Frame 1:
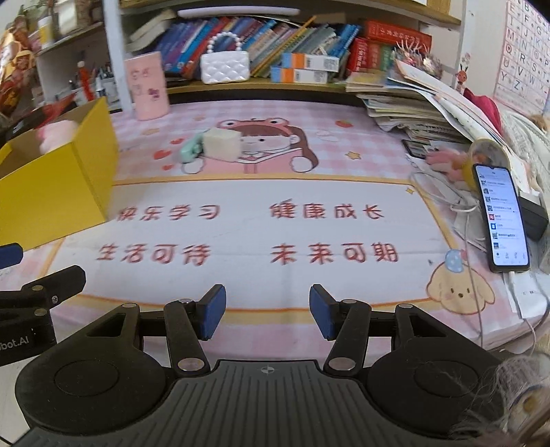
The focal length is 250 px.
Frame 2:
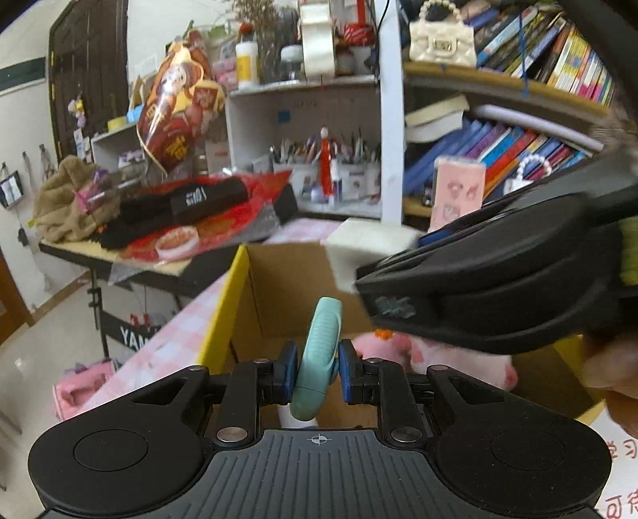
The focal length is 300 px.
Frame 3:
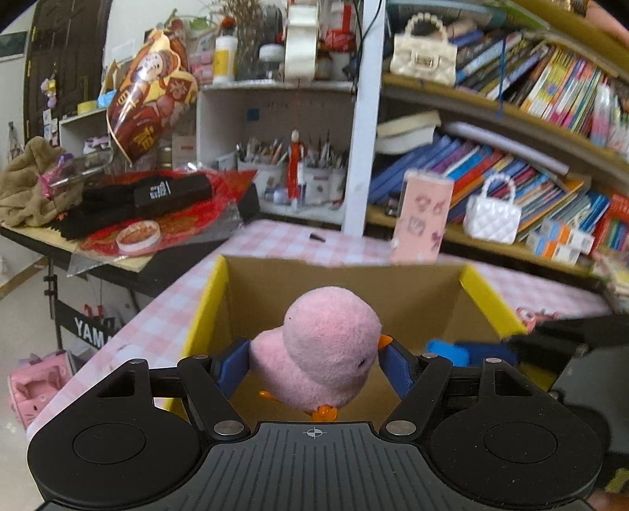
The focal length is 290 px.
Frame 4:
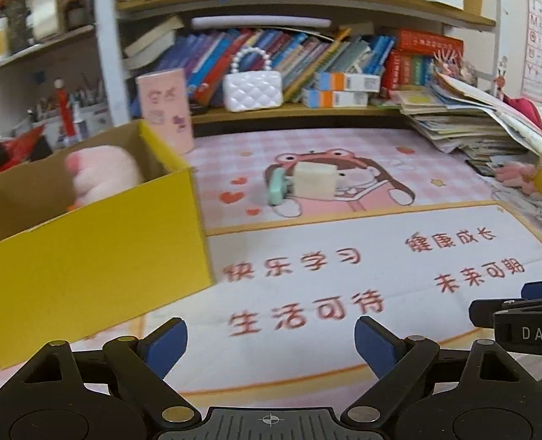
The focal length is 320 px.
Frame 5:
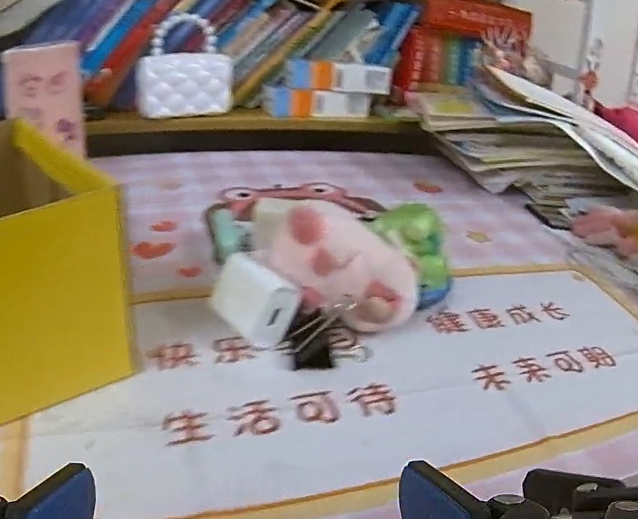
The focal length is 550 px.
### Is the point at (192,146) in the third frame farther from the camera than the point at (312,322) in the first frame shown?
yes

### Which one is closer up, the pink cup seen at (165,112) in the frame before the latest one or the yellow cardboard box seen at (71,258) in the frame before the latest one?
yellow cardboard box

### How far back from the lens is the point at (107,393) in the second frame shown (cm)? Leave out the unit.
24.8

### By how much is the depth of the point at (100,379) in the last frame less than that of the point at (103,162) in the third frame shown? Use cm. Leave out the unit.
27.4

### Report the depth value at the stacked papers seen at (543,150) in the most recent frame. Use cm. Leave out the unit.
65.8

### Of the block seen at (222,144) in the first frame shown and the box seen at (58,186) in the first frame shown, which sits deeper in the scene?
block

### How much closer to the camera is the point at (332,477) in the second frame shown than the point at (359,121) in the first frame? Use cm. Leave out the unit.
45.8

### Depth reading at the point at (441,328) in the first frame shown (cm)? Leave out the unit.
6.5

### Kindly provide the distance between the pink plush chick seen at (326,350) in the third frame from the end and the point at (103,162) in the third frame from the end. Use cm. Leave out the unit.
77.2

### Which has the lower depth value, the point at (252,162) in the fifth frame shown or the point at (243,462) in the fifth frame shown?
point at (243,462) in the fifth frame shown

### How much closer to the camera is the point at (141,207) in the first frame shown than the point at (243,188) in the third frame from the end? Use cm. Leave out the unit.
28.7

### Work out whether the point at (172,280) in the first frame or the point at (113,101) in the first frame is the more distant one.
point at (113,101) in the first frame

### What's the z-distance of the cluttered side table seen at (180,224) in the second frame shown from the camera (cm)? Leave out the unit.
53.1

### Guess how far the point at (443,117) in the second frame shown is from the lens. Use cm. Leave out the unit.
47.9

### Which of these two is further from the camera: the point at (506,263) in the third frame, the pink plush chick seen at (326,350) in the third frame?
point at (506,263) in the third frame

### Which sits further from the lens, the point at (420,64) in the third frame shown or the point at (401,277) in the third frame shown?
point at (420,64) in the third frame shown

